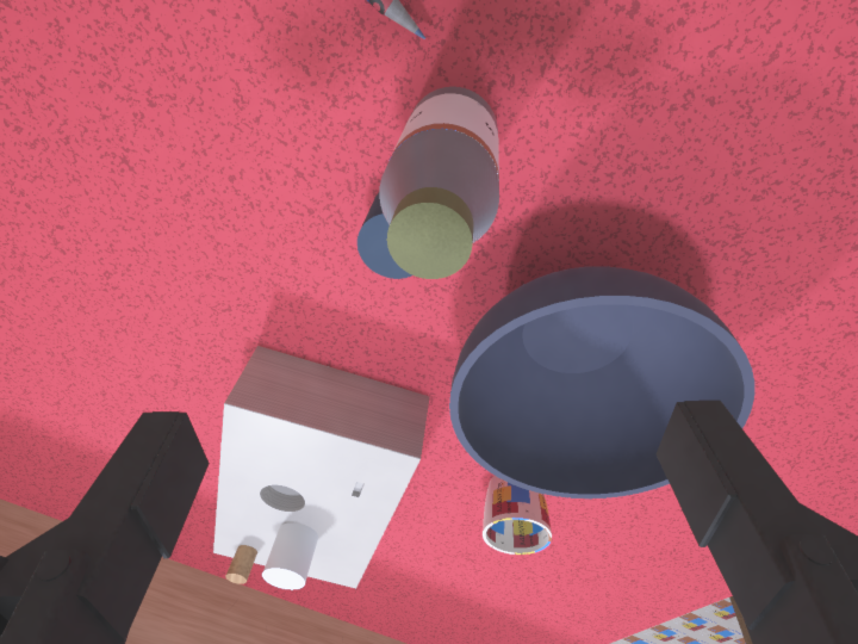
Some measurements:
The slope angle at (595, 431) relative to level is 57°.
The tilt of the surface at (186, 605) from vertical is 0°.
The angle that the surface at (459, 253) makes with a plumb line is 90°.
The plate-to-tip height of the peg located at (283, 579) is 0.04 metres.
